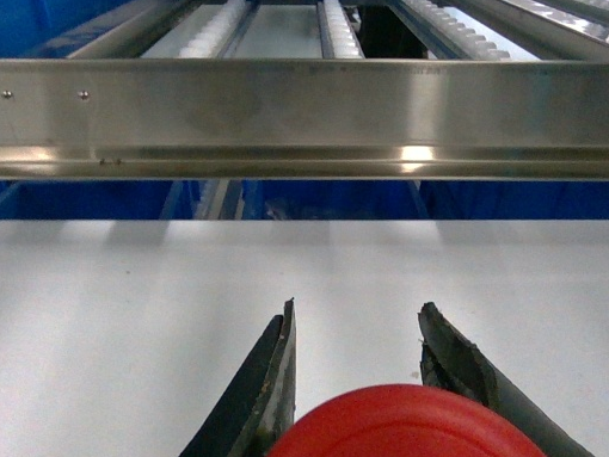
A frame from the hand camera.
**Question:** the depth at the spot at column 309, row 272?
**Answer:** around 442 mm

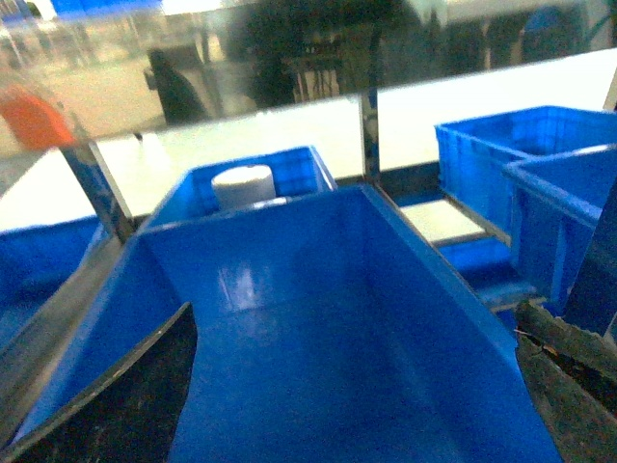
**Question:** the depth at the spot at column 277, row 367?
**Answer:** around 519 mm

